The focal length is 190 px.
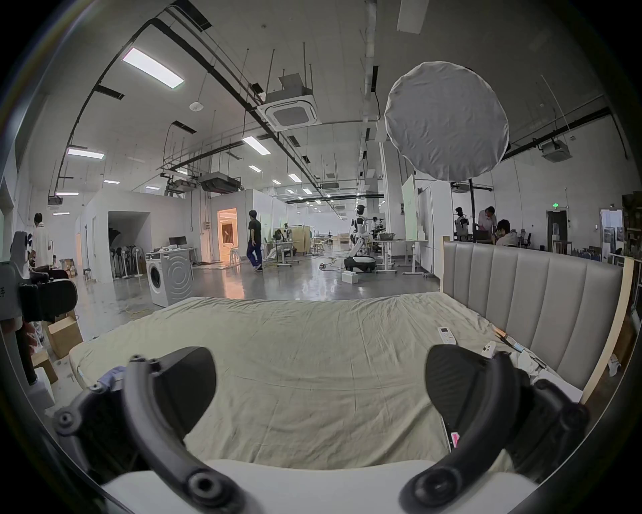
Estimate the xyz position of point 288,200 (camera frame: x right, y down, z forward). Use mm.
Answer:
(-1370, -2371, 7663)

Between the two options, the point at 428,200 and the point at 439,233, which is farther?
the point at 428,200

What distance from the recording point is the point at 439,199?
270.0cm

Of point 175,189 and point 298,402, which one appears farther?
point 175,189

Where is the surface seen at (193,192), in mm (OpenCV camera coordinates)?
(-5424, -2766, 6618)

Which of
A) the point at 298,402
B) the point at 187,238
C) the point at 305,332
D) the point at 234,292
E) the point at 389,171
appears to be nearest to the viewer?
the point at 298,402

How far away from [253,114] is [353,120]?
396.2 centimetres

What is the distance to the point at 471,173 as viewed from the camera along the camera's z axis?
92.8 centimetres

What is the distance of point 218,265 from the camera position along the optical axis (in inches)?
245.76

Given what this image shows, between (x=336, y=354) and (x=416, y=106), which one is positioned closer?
(x=336, y=354)

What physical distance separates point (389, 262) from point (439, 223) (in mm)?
2074

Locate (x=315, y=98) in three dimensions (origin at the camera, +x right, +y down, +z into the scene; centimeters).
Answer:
(-17.1, -484.3, 448.4)

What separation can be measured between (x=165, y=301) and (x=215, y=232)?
223.71 inches

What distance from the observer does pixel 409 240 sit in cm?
382.3

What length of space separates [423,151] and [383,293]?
2.121 meters

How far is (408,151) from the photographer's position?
1.125m

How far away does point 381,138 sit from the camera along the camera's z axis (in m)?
4.371

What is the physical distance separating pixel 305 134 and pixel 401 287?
664.9 cm

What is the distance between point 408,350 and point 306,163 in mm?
8554

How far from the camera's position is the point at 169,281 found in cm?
215.7

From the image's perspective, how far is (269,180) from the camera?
762.4 centimetres

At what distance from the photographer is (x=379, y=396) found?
402mm

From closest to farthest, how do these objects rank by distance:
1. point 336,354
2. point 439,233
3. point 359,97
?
1. point 336,354
2. point 439,233
3. point 359,97
